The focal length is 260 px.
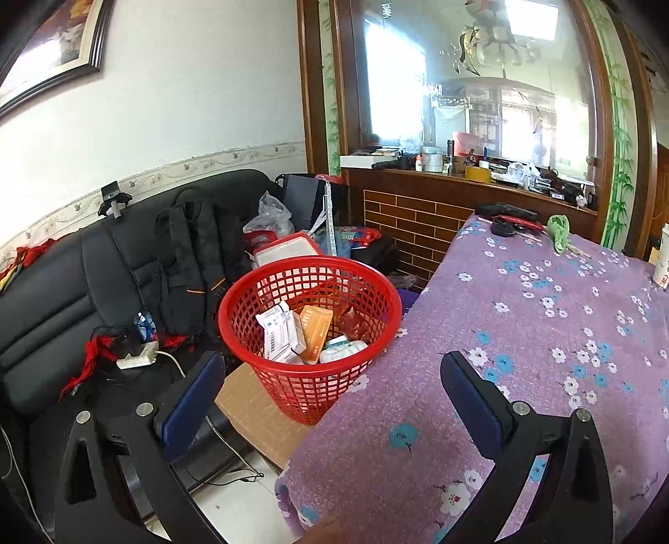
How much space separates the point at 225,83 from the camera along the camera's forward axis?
102.3cm

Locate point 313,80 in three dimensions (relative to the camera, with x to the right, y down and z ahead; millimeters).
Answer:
(-112, -1135, 1158)

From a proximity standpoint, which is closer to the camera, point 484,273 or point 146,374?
point 484,273

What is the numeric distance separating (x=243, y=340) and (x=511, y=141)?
119.1 centimetres

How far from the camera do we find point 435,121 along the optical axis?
0.995 meters

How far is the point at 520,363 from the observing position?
0.714 ft

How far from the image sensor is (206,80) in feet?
3.085

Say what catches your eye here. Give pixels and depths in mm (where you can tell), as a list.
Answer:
- black sofa (63,301)
- red mesh basket (268,289)
- white medicine box (279,333): 327 mm
- orange box (316,327): 361 mm
- backpack (197,260): 739 mm

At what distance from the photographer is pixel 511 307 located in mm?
303

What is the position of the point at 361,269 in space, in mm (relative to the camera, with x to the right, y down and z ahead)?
(39, -12, 347)

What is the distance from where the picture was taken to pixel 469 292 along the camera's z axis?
341 mm

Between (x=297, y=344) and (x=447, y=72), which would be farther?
(x=447, y=72)

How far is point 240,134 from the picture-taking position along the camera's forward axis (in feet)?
4.045

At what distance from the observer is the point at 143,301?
2.508 ft

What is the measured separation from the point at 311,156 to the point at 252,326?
1279 millimetres

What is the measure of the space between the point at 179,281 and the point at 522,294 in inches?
35.41

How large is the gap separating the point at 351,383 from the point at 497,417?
0.604 feet

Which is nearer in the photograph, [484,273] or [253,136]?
[484,273]
